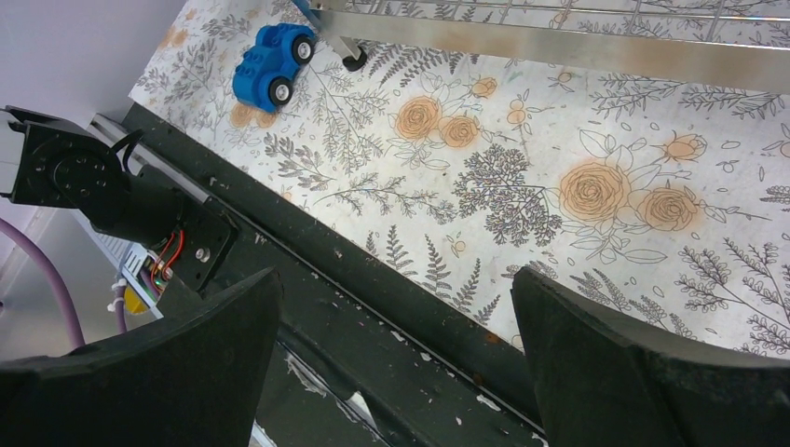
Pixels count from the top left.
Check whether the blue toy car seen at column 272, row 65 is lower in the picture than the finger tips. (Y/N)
N
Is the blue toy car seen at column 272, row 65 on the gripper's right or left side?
Left
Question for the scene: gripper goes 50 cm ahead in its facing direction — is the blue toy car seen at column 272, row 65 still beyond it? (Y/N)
N
